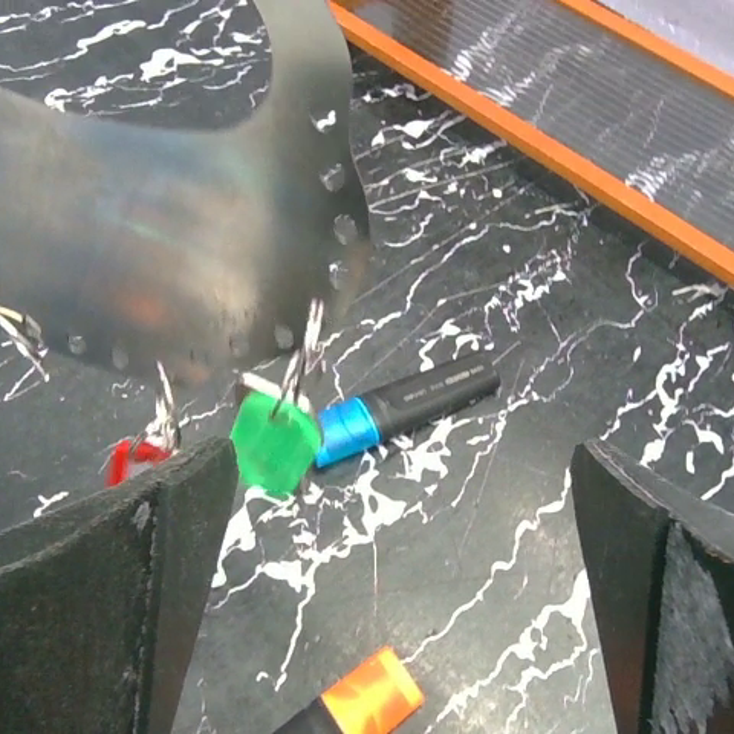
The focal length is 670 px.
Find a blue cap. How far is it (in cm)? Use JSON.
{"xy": [350, 435], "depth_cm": 31.7}
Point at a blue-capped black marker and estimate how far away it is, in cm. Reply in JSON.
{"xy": [427, 396], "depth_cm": 33.3}
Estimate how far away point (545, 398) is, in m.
0.356
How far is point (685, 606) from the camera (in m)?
0.083
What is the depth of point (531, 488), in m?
0.328
